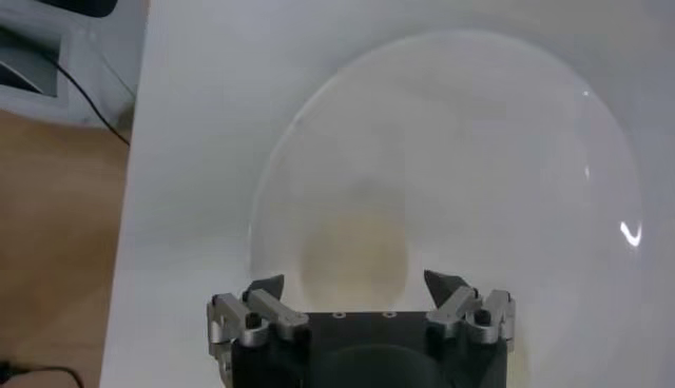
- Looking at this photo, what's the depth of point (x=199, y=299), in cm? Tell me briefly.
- The depth of point (x=199, y=299) is 25.4 cm.
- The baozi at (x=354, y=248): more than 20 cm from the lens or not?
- yes
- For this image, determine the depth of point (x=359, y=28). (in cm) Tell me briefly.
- The distance from the camera to point (x=359, y=28) is 25.8 cm.
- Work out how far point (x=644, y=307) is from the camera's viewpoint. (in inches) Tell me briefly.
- Point (x=644, y=307) has a depth from the camera of 12.9 in.
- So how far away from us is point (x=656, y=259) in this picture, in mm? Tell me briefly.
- From where the picture was taken, point (x=656, y=259) is about 325 mm away.
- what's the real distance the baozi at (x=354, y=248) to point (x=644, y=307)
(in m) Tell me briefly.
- Taking depth into account, the baozi at (x=354, y=248) and point (x=644, y=307) are 0.290 m apart.
